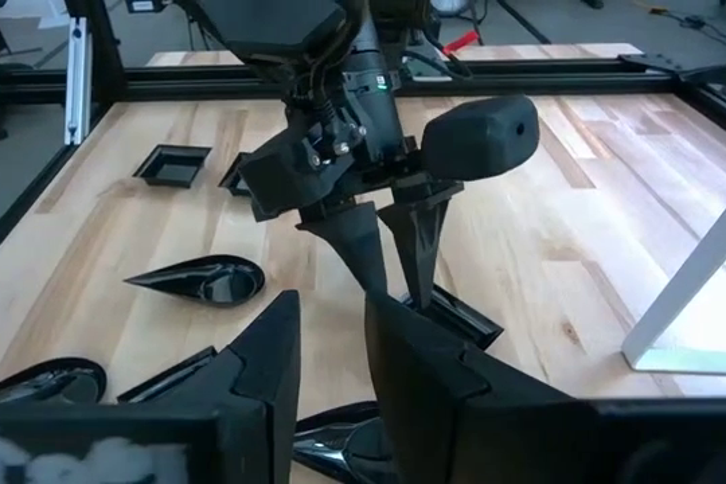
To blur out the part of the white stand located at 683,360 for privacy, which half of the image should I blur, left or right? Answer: right
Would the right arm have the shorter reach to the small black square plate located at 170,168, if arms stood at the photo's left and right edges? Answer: no
